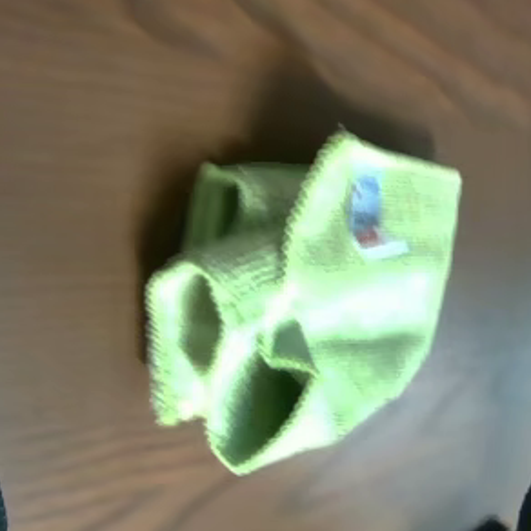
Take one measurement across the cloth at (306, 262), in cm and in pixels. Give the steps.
Physical size ≈ 11.6 cm
Edges: (235, 472), (350, 137)
Size in pixels = √((350 − 235)² + (472 − 137)²) = 354 px
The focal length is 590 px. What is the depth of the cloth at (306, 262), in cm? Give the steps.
Distance from the camera = focal length × physical size / size in pixels = 590 × 11.6 / 354 = 19.3 cm
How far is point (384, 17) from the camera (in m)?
0.250
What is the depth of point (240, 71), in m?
0.212
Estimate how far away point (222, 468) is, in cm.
29.1
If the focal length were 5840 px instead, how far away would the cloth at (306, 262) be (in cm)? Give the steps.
Distance from the camera = focal length × physical size / size in pixels = 5840 × 11.6 / 354 = 191.4 cm
